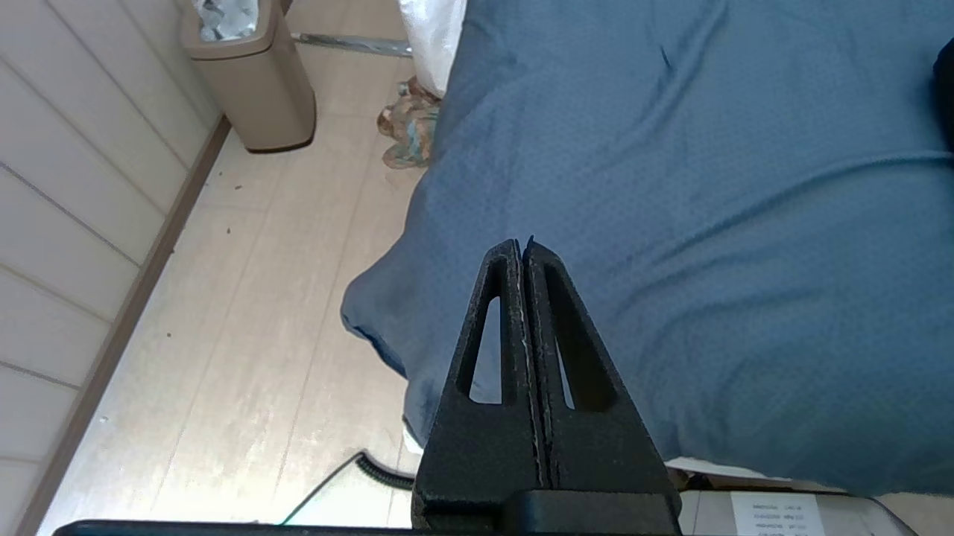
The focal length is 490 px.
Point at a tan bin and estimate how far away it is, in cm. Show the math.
Location: (257, 83)
Edges: (208, 88), (299, 55)
Apparent size = √((299 - 208)² + (88 - 55)²) = 97 px
Actual size ≈ 22.7 cm
Distance from the camera = focal length × actual size / apparent size = 490 × 22.7 / 97 = 114.7 cm
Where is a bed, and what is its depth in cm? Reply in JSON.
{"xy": [709, 185], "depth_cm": 38.7}
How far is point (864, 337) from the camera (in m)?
0.344
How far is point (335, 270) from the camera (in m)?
1.200
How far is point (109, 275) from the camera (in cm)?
110.7
